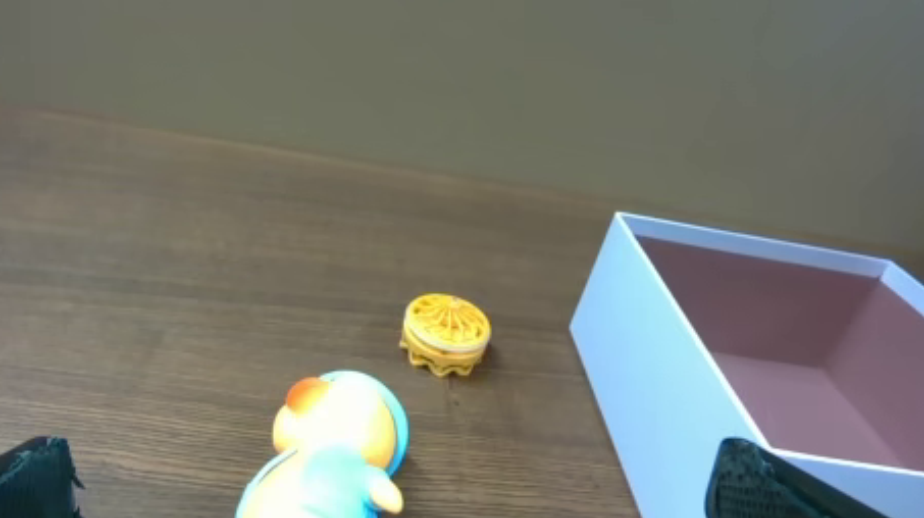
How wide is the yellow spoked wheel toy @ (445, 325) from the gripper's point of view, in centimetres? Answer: Approx. 5.0 centimetres.
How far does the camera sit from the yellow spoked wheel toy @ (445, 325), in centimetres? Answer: Approx. 38.4 centimetres.
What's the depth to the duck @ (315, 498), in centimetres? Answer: Approx. 23.4 centimetres.
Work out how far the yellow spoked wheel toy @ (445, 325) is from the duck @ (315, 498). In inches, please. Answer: Approx. 6.5 inches.
